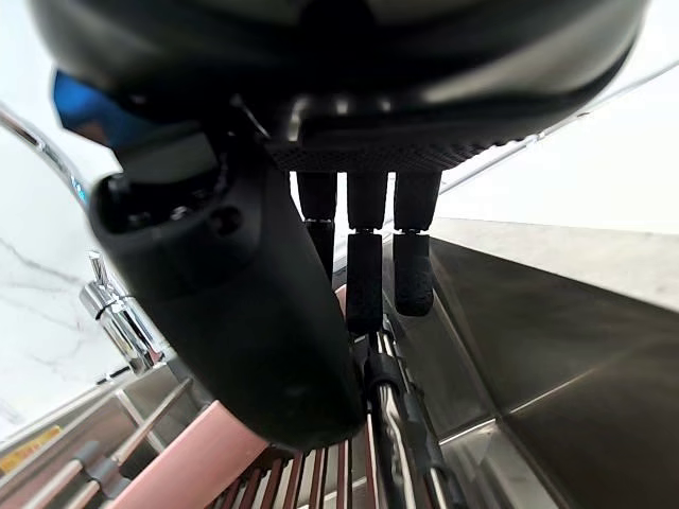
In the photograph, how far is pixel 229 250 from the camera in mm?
50

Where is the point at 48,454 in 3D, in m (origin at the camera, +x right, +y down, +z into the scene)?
(-0.244, 0.162, 0.257)

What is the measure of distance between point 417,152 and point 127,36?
0.053 m

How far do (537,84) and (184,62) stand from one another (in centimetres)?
5.7

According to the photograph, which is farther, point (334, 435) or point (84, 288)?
point (84, 288)

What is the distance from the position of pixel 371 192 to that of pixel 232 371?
90mm

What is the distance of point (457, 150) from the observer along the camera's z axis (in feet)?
0.236

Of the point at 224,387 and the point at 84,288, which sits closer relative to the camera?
the point at 224,387

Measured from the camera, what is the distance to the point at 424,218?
135 mm

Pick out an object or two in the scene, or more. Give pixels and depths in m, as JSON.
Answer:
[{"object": "pink plate", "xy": [196, 467], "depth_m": 0.177}]

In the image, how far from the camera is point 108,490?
212 mm

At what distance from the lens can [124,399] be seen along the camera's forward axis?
33.0 cm

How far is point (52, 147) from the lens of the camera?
1.209 ft

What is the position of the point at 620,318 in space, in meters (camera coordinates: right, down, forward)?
(0.079, 0.017, 0.090)

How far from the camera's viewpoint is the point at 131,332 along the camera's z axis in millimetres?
346

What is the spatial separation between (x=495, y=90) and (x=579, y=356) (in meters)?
0.099

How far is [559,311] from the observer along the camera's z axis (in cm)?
10.0

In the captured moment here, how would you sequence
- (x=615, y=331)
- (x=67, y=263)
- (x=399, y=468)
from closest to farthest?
(x=399, y=468) → (x=615, y=331) → (x=67, y=263)
